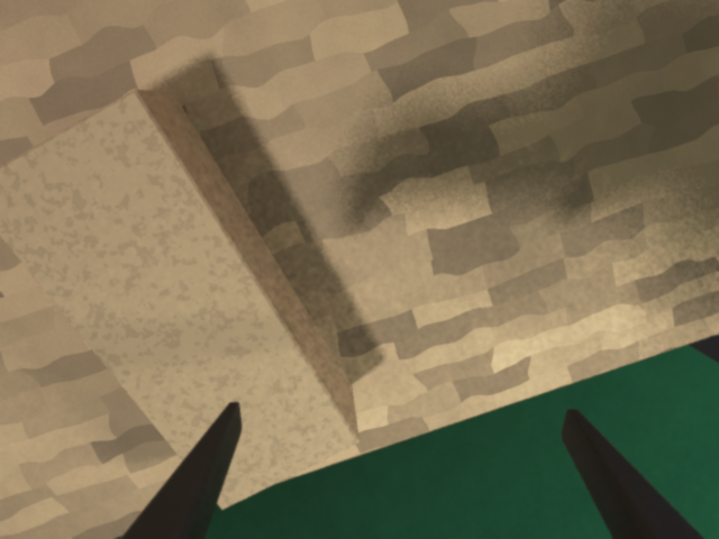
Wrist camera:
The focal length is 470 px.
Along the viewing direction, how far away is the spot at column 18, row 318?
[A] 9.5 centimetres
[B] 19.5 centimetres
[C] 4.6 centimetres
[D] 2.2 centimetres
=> [B]
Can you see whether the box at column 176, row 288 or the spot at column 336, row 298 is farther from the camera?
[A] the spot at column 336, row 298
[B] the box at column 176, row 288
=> [A]
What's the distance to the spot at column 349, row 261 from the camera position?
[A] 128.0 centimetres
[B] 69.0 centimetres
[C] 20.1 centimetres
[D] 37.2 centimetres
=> [C]
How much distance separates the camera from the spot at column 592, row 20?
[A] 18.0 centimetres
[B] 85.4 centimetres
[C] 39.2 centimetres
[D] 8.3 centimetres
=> [A]
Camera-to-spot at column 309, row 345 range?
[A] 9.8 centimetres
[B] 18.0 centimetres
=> [B]
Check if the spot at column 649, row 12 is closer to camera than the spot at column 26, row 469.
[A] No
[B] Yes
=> [B]
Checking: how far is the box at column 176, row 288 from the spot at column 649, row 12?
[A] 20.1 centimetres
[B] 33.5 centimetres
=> [A]
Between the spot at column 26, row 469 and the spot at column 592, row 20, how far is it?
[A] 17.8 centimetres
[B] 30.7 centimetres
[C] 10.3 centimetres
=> [B]
